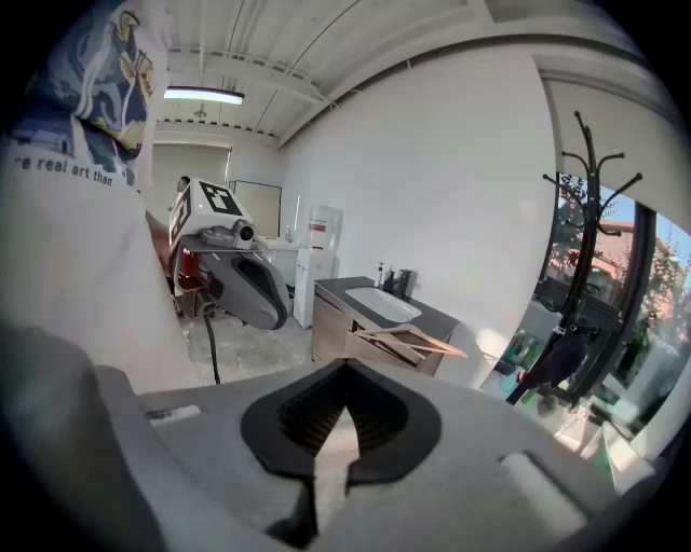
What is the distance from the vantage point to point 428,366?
0.593 m

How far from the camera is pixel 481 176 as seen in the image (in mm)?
615

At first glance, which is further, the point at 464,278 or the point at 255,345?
the point at 255,345

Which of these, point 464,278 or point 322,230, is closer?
point 464,278

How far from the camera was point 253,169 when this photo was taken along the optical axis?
2378 millimetres

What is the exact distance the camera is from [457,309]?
0.799 m

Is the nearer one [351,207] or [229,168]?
[351,207]

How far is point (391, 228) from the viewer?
108.1 cm

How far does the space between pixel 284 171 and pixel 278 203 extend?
579mm

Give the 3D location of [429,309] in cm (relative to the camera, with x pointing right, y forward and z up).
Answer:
(47.6, 88.0, -17.7)

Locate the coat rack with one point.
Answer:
(588, 205)

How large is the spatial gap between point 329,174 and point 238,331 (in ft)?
6.221

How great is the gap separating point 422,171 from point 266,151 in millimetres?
3035

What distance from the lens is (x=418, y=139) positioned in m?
0.823

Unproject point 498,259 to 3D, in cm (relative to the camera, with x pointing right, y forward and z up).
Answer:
(73.7, 62.3, 10.0)

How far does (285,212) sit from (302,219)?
0.697m

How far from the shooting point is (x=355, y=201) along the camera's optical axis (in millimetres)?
1306

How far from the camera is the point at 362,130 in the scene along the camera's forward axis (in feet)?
3.781
